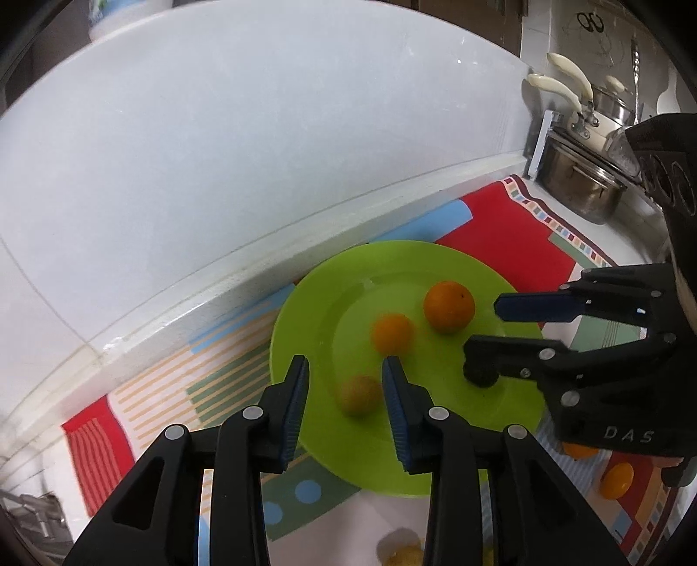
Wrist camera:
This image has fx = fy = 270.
camera to the yellowish fruit at pixel (359, 394) distance pls
6 inches

When you look at this picture and think about how far things are from the camera, which would you say is nearer, point (505, 365) or the white tiled wall at pixel (261, 130)?
Point (505, 365)

How far does the patterned cloth at pixel (500, 227) lie from the point of view of this shot?
12 inches

Quick one: depth of the lime green plate at pixel (322, 304)?
9 inches

Is the distance from the camera to point (462, 118) greater than the distance to point (524, 119)?
No

How far would I have to move to get from the yellowish fruit at pixel (359, 394) to point (391, 176) in a straight line?
8 inches

